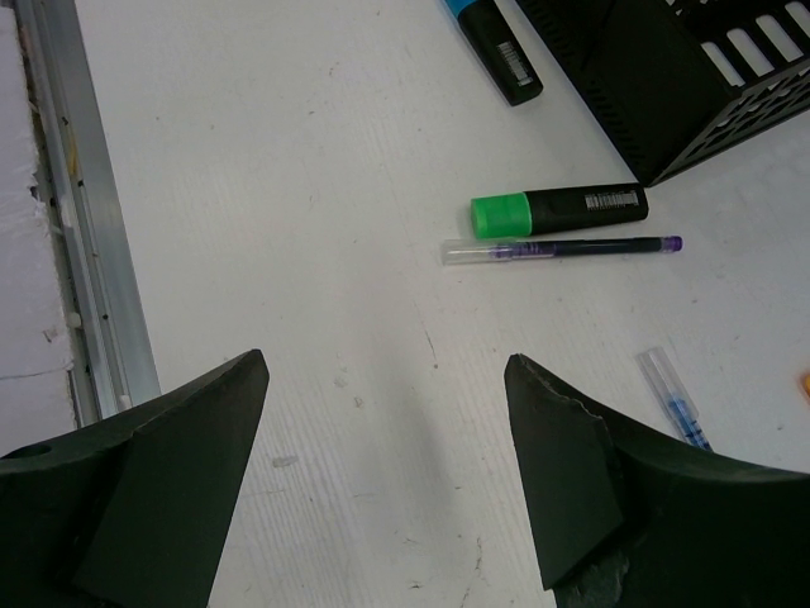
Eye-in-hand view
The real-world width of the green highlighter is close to 0.026 m.
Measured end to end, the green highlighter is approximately 0.107 m.
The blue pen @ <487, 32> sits 0.321 m from the camera.
